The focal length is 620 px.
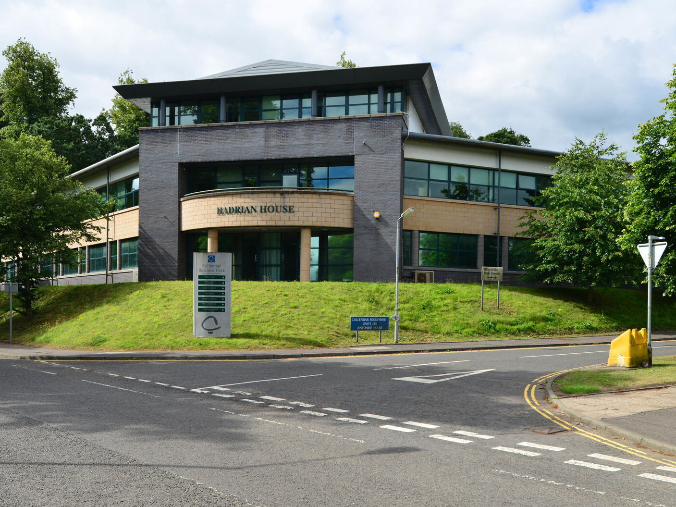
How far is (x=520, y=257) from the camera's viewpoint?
38936mm

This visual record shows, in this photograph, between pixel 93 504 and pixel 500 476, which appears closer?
pixel 93 504

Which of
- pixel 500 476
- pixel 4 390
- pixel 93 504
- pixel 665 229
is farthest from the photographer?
pixel 665 229

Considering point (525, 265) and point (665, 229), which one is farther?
point (525, 265)

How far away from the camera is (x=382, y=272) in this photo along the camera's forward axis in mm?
34769

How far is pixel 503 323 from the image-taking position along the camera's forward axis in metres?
28.5

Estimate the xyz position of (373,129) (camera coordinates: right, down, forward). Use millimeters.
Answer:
(2032, -7193, 35545)

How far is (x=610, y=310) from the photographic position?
110 feet

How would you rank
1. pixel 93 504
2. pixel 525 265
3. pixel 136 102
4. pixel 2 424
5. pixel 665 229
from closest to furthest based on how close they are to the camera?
pixel 93 504 < pixel 2 424 < pixel 665 229 < pixel 525 265 < pixel 136 102

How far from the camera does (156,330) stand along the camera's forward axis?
2569 centimetres

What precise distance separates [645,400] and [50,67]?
63968 millimetres

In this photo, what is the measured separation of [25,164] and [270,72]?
1519 cm

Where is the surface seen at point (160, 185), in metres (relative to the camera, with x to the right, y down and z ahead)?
(-11.11, -4.29, 38.65)

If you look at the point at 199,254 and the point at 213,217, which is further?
the point at 213,217

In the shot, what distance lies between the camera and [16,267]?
33919mm

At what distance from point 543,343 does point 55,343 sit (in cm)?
2044

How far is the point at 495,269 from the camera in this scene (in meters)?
28.9

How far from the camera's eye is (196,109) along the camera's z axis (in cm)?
3935

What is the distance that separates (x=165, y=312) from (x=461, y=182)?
19846 mm

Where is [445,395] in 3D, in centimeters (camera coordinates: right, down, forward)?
(214, 281, 1244)

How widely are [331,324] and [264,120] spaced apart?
1604 cm

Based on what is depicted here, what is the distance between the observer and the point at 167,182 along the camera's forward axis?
38.5m

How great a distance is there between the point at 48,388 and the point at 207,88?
28.0 metres
